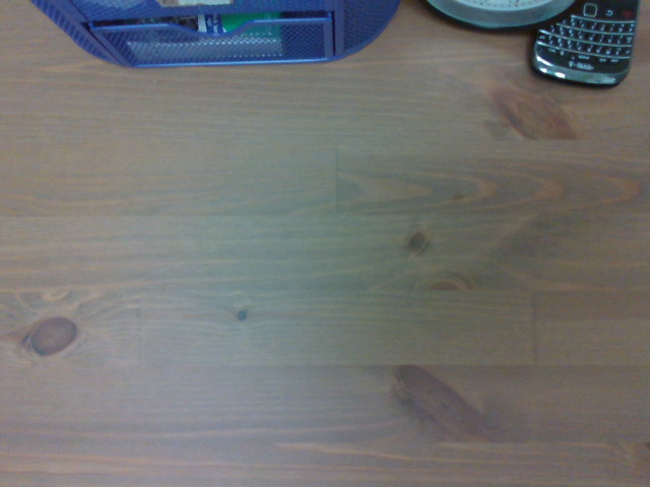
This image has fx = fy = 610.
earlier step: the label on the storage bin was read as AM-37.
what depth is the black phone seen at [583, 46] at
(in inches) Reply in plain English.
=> The depth of the black phone seen at [583, 46] is 13.9 inches.
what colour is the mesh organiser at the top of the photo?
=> it's a deep blue.
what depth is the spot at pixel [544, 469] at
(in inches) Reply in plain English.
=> The spot at pixel [544, 469] lies at roughly 13.3 inches from the camera.
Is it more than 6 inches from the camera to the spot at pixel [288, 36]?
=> Yes.
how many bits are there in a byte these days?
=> eight bits
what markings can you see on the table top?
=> it has wood grain with several dark knots.
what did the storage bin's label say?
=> AM-37
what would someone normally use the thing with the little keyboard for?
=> calling and sending messages
